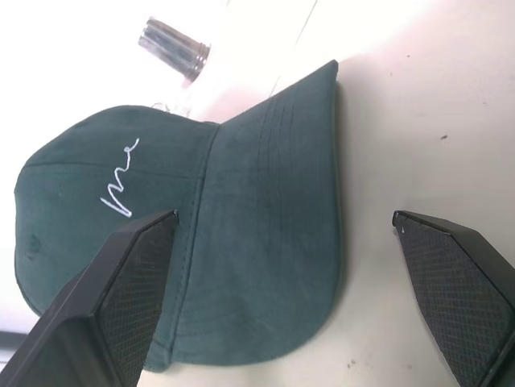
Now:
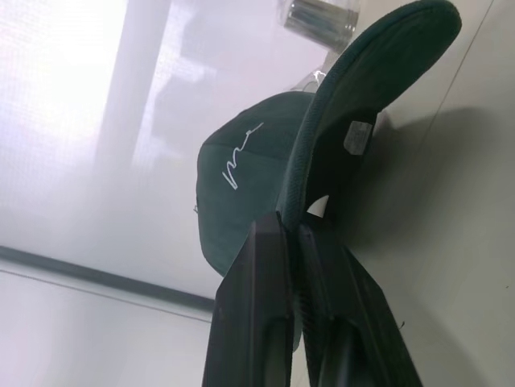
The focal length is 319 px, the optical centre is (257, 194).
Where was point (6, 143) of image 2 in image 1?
out of view
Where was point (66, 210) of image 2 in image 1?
out of view
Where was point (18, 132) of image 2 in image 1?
out of view
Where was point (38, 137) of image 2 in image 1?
out of view
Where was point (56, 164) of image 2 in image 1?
out of view
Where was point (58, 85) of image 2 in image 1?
out of view
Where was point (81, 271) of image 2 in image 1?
out of view
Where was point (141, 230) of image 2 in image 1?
out of view
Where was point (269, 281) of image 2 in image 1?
on the gripper
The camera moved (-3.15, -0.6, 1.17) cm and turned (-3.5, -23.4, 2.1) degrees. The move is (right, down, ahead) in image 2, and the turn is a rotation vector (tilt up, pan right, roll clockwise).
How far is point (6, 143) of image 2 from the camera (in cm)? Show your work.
Match in image 1: out of view, so can't triangulate
Depth by eye ≈ 71.9 cm
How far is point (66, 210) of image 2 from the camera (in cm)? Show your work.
Match in image 1: out of view, so can't triangulate
Depth by eye ≈ 79.1 cm
